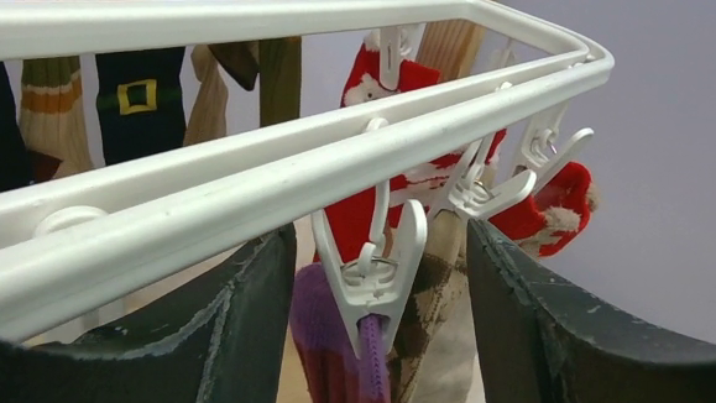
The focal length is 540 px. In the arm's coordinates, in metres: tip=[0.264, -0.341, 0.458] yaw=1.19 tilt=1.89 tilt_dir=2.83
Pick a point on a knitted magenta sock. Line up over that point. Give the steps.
Knitted magenta sock: at (346, 380)
Where the gripper would land: (379, 232)
Error right in the picture ~ 0.005 m (measured parallel to the ground, though from here the point appears left of the landing spot)
Error up in the picture ~ 0.009 m (measured parallel to the ground, though from here the point appears below the landing spot)
Picture right, in the arm's axes = (cos(yaw), sin(yaw)) = (cos(1.19), sin(1.19)) = (0.372, 0.928)
Picture up, in the arm's axes = (-sin(yaw), cos(yaw)) = (-0.928, 0.372)
Move = error right * picture right + error up * picture up = 0.005 * (0.372, 0.928) + 0.009 * (-0.928, 0.372) = (-0.006, 0.008) m
New position = tip + move = (0.264, -0.341) + (-0.006, 0.008) = (0.258, -0.333) m
Distance to move = sqrt((-0.006)**2 + 0.008**2) = 0.010 m
Lined up already (within 0.02 m)? 0.010 < 0.02, so yes
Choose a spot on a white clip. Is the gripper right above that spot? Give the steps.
White clip: at (372, 279)
Where the gripper would land: (379, 232)
Error right in the picture ~ 0.006 m
Error up in the picture ~ 0.024 m (measured parallel to the ground, though from here the point appears below the landing spot)
Picture right, in the arm's axes = (cos(yaw), sin(yaw)) = (cos(1.19), sin(1.19)) = (0.372, 0.928)
Picture up, in the arm's axes = (-sin(yaw), cos(yaw)) = (-0.928, 0.372)
Move = error right * picture right + error up * picture up = 0.006 * (0.372, 0.928) + 0.024 * (-0.928, 0.372) = (-0.020, 0.014) m
New position = tip + move = (0.264, -0.341) + (-0.020, 0.014) = (0.244, -0.327) m
Distance to move = sqrt((-0.020)**2 + 0.014**2) = 0.024 m
Lined up (within 0.02 m)? 0.024 >= 0.02, so no
